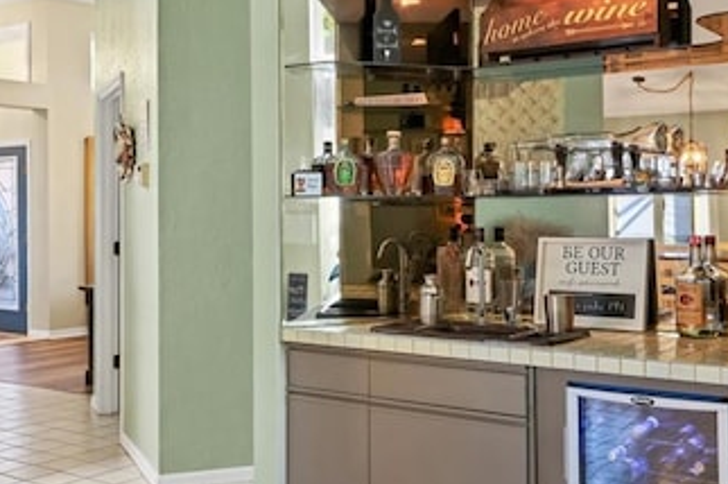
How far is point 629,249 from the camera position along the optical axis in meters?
3.05

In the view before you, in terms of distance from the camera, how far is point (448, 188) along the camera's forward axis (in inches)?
131

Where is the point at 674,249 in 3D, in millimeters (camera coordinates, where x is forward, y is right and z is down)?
(3023, 970, 24)

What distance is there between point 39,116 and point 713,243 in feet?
27.1

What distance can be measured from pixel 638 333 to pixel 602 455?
0.48 metres

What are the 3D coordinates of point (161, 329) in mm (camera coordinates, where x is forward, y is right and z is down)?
(4444, -954, 409)

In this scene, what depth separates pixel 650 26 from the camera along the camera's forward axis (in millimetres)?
2943

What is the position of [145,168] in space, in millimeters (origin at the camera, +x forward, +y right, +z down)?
(4633, -1076, -362)

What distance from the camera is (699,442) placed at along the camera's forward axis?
2.51 metres

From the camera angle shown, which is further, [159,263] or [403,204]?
[159,263]

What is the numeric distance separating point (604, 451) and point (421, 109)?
139cm

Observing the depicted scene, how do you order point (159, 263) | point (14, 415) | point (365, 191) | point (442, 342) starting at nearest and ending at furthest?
1. point (442, 342)
2. point (365, 191)
3. point (159, 263)
4. point (14, 415)

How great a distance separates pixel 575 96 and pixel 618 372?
3.53 ft

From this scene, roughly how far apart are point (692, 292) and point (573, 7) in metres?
0.97

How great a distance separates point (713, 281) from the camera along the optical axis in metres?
2.90

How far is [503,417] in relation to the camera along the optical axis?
2.74 metres

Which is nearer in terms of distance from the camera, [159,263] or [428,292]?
[428,292]

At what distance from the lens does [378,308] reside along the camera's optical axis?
3.45 m

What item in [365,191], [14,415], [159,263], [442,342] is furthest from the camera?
[14,415]

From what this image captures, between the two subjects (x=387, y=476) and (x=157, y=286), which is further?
(x=157, y=286)

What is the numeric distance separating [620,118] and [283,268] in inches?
47.5

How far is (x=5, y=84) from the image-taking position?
922 cm

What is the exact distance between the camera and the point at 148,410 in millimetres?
4608
